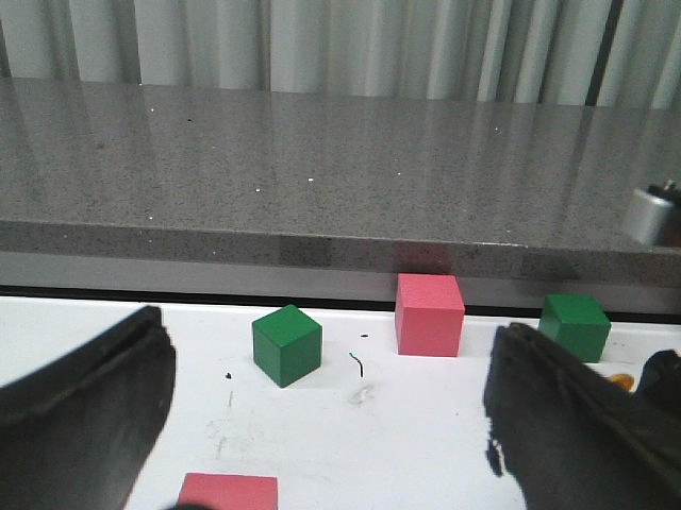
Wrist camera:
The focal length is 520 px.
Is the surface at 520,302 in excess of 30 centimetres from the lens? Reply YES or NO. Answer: YES
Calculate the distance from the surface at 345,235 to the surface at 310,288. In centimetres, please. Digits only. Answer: 7.8
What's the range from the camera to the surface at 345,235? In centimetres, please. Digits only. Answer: 54.8
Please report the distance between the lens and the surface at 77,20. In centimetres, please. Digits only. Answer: 102.9
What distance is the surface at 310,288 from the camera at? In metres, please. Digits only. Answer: 0.581
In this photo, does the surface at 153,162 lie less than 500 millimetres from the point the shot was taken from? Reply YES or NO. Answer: NO
